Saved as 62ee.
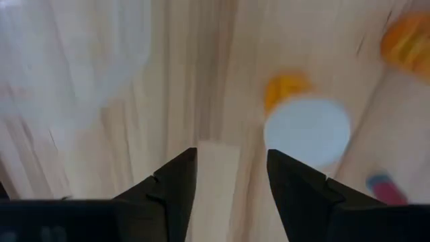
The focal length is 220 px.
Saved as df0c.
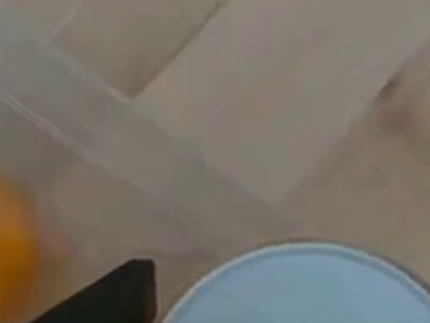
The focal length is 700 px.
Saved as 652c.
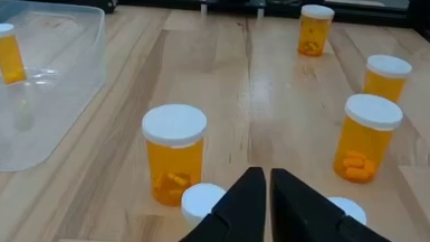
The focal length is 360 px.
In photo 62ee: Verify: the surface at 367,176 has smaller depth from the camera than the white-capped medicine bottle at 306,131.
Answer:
No.
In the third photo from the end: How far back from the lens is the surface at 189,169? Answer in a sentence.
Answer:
The surface at 189,169 sits about 8.5 centimeters away.
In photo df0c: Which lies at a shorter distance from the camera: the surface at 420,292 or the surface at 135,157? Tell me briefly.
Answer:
Closer: the surface at 420,292
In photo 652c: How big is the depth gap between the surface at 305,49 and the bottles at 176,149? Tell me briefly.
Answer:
About 31.1 centimeters further away.
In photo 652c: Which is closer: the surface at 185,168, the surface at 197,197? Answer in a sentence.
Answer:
The surface at 197,197 is in front.
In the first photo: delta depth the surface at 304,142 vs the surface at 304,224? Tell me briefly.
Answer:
Estimated 5.0 centimeters.
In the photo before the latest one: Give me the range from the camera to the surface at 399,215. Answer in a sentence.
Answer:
It's about 19.3 centimeters away.
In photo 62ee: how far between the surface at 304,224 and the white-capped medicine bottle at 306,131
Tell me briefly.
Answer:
~5.8 centimeters
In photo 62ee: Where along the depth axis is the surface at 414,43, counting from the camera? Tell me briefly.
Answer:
About 14.0 centimeters.
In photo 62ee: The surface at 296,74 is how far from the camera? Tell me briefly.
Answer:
Roughly 17.2 centimeters.
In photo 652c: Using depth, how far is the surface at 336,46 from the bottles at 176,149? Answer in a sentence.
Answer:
They're about 45.6 centimeters apart.
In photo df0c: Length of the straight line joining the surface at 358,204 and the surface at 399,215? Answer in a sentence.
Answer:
I'd say 1.2 centimeters.
